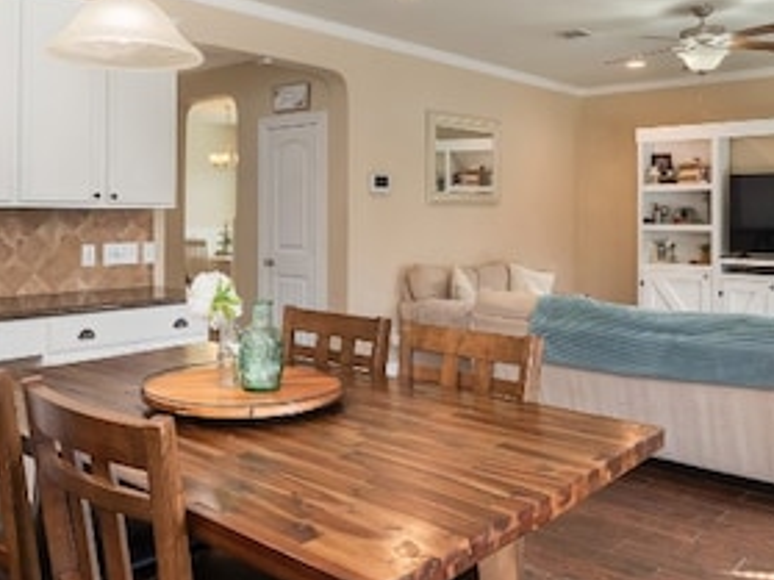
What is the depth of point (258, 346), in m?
1.93
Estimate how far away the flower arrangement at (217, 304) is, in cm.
202.7
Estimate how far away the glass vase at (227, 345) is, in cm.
212.7
